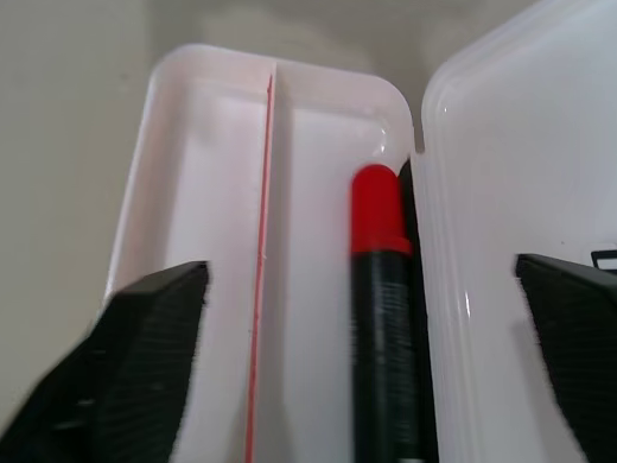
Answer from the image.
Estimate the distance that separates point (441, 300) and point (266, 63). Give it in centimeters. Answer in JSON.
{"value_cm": 9.8}
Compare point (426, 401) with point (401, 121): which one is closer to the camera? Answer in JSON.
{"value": "point (426, 401)"}
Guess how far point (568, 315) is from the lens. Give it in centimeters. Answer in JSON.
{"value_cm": 8.1}
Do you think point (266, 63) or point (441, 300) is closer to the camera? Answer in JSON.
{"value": "point (441, 300)"}
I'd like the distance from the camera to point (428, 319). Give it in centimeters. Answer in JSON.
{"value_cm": 13.3}
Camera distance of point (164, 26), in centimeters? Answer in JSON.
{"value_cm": 18.3}
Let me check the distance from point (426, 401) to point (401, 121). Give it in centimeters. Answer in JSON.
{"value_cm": 9.6}
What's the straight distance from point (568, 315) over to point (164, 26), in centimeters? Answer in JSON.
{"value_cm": 17.3}
